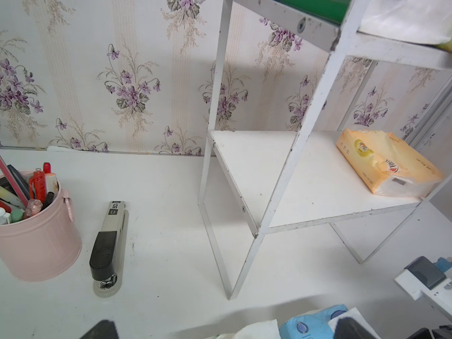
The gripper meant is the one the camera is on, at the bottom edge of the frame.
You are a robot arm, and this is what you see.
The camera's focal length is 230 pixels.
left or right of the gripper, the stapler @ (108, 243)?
With the gripper as reference, the stapler @ (108, 243) sits to the left.
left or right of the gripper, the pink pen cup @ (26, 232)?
With the gripper as reference, the pink pen cup @ (26, 232) sits to the left.
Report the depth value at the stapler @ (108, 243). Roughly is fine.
The distance from the camera to the stapler @ (108, 243) comes out to 323 mm.
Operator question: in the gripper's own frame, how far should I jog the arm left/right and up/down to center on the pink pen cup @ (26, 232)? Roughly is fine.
To center the pink pen cup @ (26, 232) on the tool axis, the gripper moves 233 mm left and 62 mm down.
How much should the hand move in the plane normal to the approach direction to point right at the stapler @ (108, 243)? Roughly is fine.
In the tool frame, pointing the fingers straight at the stapler @ (108, 243) calls for a shift of 169 mm left and 109 mm down.
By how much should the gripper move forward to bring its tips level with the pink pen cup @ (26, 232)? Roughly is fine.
Along the tool axis, the pink pen cup @ (26, 232) sits beyond the tool tip by 157 mm.
